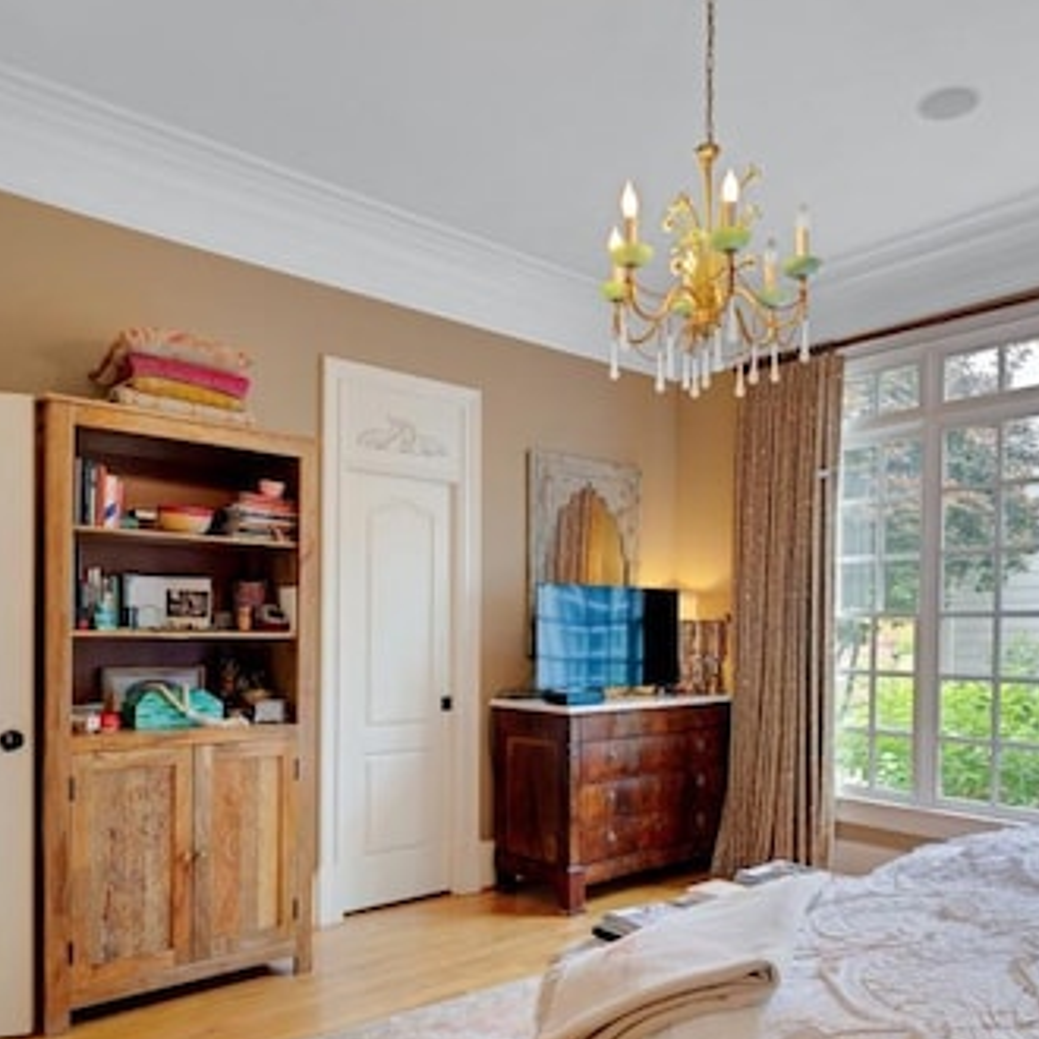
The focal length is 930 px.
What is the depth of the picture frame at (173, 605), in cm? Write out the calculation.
Endpoints: (122, 601), (214, 602)
Real size ≈ 34.9 cm
Size in the image = sqrt((214 - 122)^2 + (602 - 601)^2) = 92 px
Distance from the camera = focal length * real size / size in the image = 930 * 34.9 / 92 = 352.8 cm
